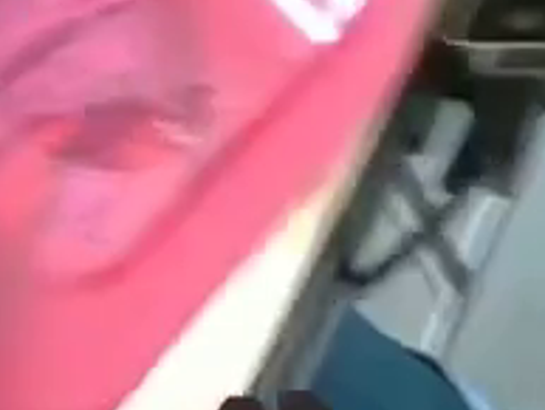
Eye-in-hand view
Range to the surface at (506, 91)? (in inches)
11.2 inches
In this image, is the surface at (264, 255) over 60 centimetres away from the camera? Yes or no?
no
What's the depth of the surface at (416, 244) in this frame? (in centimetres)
28.8 centimetres
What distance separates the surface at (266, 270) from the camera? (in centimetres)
25.3 centimetres
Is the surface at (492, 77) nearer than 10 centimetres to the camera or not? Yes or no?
no
